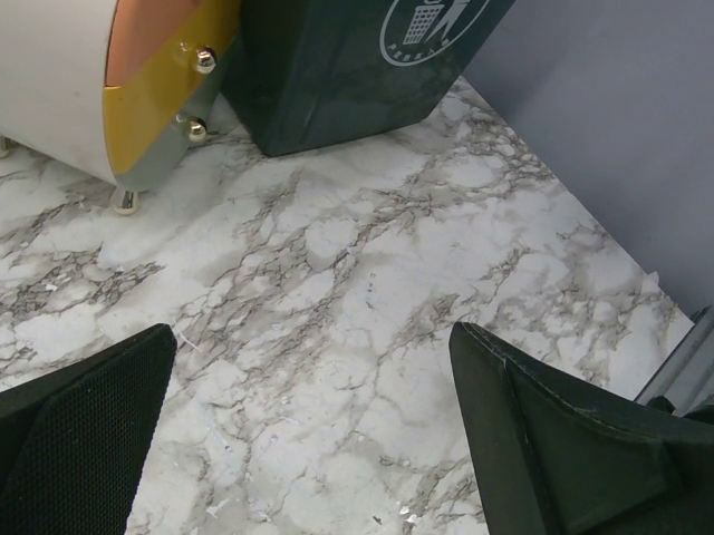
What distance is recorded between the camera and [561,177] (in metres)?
0.77

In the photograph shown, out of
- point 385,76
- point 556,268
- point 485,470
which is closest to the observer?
point 485,470

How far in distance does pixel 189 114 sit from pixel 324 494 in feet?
1.16

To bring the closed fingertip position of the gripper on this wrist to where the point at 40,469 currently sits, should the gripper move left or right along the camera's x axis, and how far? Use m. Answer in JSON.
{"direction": "left", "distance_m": 0.039}

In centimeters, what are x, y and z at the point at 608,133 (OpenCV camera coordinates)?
(35.1, -18.8, 69.2)

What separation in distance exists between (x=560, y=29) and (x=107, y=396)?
2.501 feet

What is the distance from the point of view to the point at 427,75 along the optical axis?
0.55 meters

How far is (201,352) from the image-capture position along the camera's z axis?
40.6 cm

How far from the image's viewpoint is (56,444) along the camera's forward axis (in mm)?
83

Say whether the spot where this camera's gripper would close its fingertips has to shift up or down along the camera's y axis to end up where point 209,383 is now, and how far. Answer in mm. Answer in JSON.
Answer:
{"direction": "down", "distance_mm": 77}

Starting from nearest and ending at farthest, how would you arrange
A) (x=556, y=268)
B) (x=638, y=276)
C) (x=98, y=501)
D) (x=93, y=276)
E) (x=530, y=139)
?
(x=98, y=501)
(x=93, y=276)
(x=556, y=268)
(x=638, y=276)
(x=530, y=139)

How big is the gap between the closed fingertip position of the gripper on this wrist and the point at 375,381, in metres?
0.32

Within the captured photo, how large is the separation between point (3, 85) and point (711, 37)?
70.5 cm

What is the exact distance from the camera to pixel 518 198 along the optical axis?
0.66 metres

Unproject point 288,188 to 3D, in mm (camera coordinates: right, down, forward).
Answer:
(-76, -86, 530)

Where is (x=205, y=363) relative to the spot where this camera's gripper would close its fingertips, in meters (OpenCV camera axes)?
(-0.114, 0.061, 0.254)

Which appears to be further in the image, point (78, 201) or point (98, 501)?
point (78, 201)

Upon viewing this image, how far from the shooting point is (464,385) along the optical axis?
0.14 meters

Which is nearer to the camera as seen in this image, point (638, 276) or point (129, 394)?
point (129, 394)

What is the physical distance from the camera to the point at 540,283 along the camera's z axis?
59.5 cm

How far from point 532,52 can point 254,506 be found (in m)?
0.70

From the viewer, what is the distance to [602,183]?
72.7 centimetres

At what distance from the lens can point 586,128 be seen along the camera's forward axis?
714 millimetres

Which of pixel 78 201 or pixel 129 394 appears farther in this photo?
pixel 78 201

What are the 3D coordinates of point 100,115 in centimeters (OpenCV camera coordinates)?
(-16.5, -9.8, 30.2)

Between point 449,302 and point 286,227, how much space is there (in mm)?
193

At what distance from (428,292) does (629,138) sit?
0.39 metres
